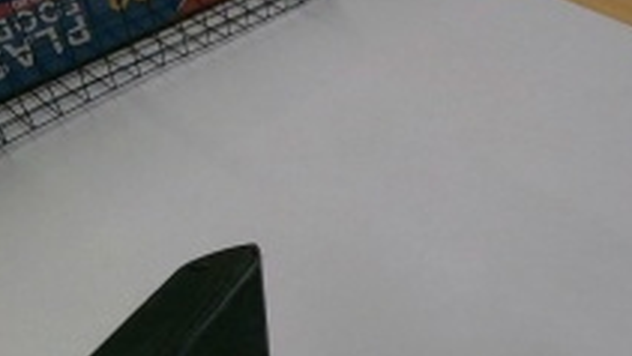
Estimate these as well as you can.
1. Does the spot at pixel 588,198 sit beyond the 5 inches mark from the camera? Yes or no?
yes
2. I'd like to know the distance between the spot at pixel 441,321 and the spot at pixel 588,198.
The straight-line distance between the spot at pixel 441,321 and the spot at pixel 588,198 is 3.4 inches.
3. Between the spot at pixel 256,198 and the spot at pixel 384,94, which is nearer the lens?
Of the spot at pixel 384,94 and the spot at pixel 256,198, the lower depth value goes to the spot at pixel 256,198.
